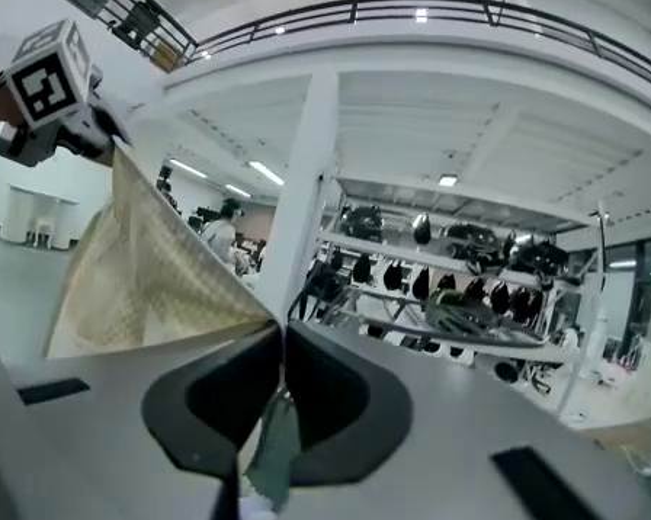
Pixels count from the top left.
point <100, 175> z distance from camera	2.30 meters
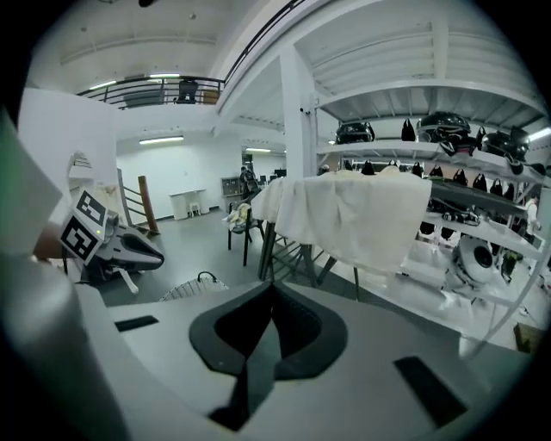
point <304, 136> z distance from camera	1.01 meters
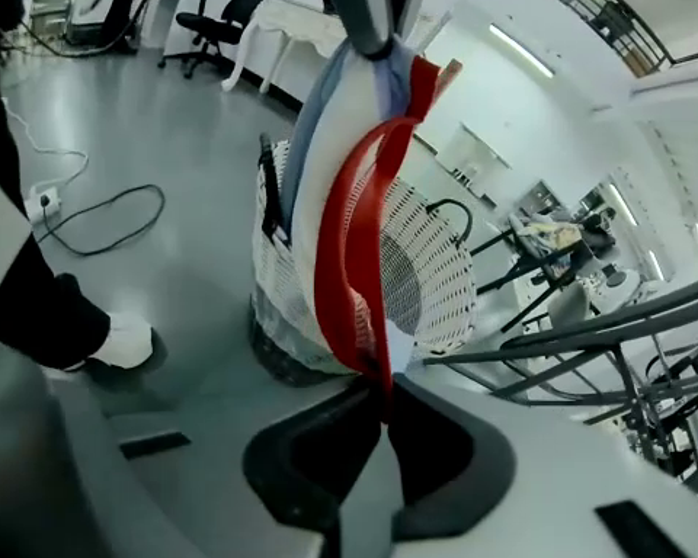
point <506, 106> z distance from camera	2.42 meters
